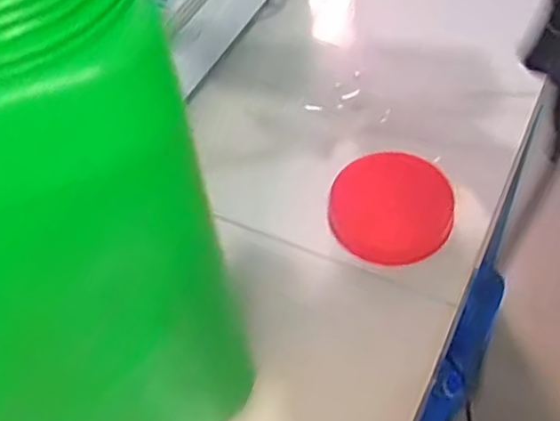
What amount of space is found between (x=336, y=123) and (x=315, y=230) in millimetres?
156

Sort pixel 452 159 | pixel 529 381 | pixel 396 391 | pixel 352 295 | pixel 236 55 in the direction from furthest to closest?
pixel 529 381
pixel 236 55
pixel 452 159
pixel 352 295
pixel 396 391

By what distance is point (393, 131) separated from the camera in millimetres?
785

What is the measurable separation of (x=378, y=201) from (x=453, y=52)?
0.833 feet

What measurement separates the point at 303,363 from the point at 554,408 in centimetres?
94.0

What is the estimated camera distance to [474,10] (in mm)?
883

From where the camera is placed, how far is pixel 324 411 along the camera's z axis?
58.7 centimetres

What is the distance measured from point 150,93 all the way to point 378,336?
1.288ft

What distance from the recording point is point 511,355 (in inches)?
53.07

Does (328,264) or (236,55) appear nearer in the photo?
(328,264)

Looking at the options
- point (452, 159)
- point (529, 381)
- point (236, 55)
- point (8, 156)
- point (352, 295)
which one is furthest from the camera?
point (529, 381)

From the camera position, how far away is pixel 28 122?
0.281m

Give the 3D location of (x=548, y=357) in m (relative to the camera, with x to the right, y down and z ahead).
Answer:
(0.518, 0.283, 1.352)

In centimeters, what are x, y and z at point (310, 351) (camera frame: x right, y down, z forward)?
(2.7, 12.4, 62.5)

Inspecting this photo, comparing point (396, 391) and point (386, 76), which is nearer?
point (396, 391)

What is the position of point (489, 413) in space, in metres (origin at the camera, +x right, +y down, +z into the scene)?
(0.409, 0.396, 1.375)

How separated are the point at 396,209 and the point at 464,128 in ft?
0.509

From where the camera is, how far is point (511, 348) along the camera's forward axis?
133.9cm

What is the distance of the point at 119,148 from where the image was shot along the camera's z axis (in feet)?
0.991

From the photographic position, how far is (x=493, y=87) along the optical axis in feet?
2.536

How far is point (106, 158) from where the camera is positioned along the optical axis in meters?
0.302

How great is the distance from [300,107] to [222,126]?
93 millimetres
